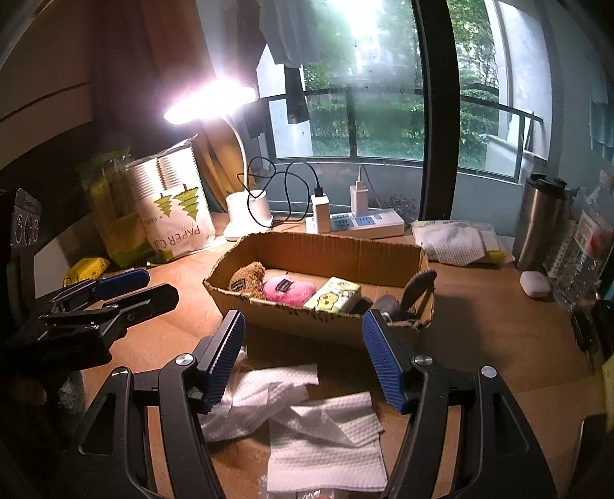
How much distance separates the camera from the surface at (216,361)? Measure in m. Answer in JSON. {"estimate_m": 0.076}
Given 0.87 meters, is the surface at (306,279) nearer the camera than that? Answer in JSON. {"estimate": true}
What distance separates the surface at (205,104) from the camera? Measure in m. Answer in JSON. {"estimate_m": 0.287}
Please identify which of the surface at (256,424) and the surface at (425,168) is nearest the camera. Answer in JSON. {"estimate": "surface at (256,424)"}
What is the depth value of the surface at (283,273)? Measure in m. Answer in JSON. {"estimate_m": 0.363}
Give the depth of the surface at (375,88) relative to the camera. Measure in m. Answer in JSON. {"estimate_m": 0.422}
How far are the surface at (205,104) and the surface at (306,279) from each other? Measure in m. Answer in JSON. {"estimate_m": 0.312}
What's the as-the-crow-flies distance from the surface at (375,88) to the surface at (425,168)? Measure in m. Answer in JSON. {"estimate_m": 0.218}
